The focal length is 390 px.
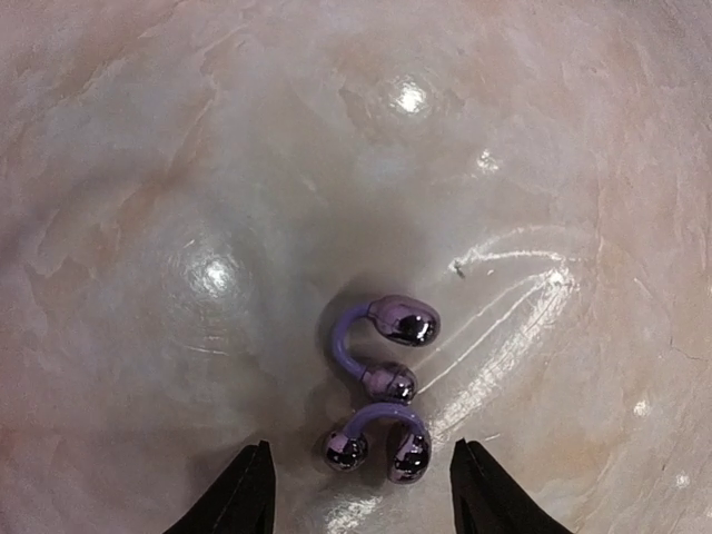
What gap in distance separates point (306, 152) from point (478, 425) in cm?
9.8

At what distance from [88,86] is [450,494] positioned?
0.175 m

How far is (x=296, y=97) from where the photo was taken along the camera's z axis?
0.106m

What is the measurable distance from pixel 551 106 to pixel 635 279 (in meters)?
0.075

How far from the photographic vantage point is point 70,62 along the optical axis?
9.3 centimetres

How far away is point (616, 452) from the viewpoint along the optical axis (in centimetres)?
12.6

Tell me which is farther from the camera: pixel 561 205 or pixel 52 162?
pixel 561 205

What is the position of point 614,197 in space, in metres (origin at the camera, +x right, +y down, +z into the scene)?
(0.099, -0.027, 0.127)

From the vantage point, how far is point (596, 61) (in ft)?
0.426

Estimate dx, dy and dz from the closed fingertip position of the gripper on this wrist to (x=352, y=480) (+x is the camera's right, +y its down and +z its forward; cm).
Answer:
(-0.3, 1.3, 1.1)

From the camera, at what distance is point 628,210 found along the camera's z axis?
0.128 m

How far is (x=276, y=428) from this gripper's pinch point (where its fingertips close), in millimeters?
26

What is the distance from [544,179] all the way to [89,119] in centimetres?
14.8

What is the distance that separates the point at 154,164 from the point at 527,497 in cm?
12.3

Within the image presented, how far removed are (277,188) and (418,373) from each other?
0.066 metres

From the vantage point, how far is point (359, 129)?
0.359ft

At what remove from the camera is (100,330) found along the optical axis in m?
0.094

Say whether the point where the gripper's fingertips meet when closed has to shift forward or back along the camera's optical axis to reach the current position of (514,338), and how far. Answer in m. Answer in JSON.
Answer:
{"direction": "forward", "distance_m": 0.022}

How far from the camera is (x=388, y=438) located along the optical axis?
4.14 inches

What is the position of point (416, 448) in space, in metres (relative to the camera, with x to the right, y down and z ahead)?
(0.016, 0.048, 0.097)

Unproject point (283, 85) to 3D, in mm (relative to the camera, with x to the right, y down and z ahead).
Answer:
(-22, -53, 106)

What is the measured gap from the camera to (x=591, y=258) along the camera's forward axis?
0.124m

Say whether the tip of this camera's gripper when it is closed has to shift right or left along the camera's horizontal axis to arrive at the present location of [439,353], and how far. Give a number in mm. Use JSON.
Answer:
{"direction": "right", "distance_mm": 23}

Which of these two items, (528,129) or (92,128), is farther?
(528,129)

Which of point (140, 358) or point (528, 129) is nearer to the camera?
point (140, 358)
